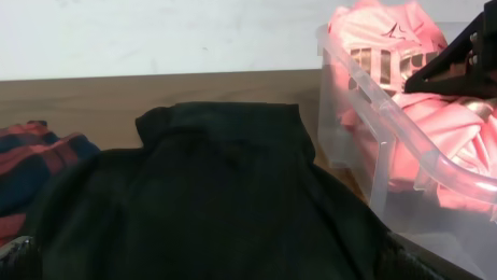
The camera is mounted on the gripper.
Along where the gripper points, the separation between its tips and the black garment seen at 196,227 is 13.7 cm.
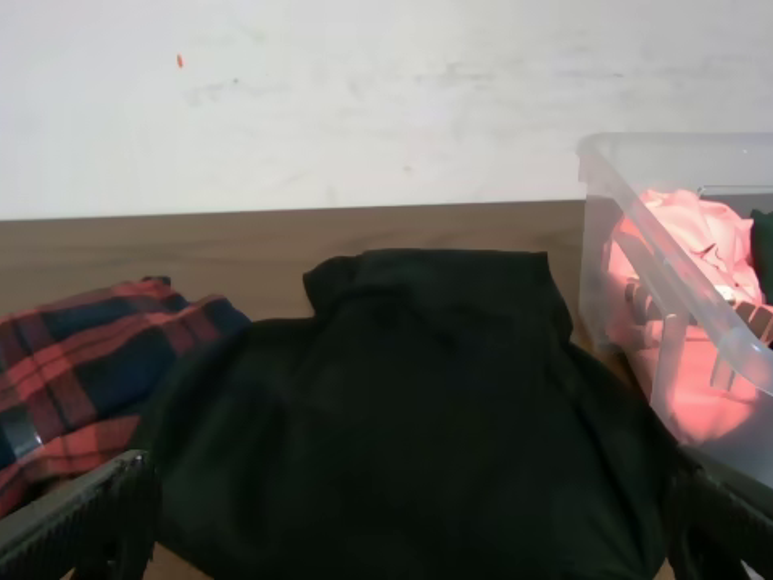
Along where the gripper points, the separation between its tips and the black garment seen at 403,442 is 13.5 cm.
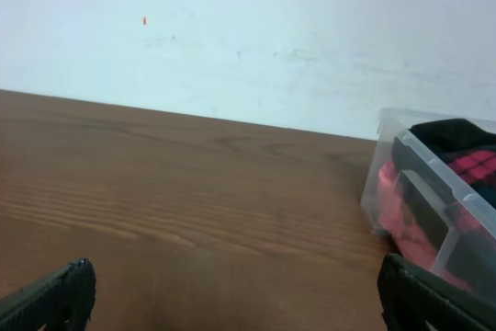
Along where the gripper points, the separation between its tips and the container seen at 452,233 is 12.1 cm.
